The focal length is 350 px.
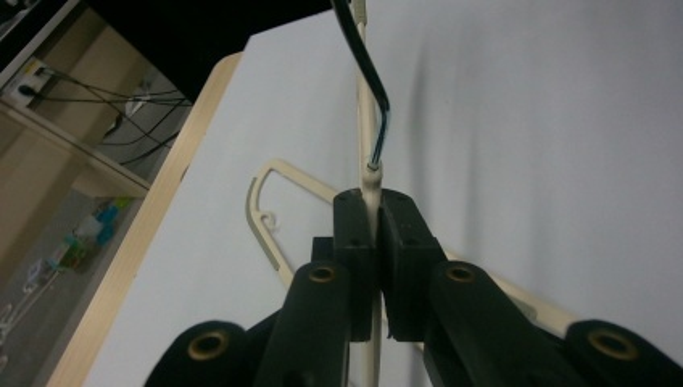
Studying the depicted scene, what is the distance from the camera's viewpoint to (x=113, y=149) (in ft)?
6.947

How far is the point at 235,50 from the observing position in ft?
4.394

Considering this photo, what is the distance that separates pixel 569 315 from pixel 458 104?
190mm

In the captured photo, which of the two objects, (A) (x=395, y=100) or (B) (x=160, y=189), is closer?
(A) (x=395, y=100)

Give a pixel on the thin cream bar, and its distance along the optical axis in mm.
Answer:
(368, 197), 105 mm

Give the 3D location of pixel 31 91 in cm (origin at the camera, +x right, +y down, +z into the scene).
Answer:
(-113.1, -37.4, 126.5)

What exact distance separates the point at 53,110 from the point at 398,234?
1.716 metres

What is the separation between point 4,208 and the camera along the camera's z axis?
122.7cm

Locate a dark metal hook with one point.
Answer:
(374, 86)

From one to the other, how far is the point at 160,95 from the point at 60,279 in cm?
105.4

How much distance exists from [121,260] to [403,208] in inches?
18.65

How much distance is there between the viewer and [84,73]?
142.0cm

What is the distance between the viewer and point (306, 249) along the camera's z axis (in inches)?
11.92

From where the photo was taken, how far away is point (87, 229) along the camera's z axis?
1.749 m

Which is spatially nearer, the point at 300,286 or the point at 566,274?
the point at 300,286

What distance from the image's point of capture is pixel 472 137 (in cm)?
28.7

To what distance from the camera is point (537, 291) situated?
0.698 ft

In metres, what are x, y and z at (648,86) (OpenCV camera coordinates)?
(0.217, -0.076, 0.246)

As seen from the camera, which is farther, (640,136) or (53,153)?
(53,153)
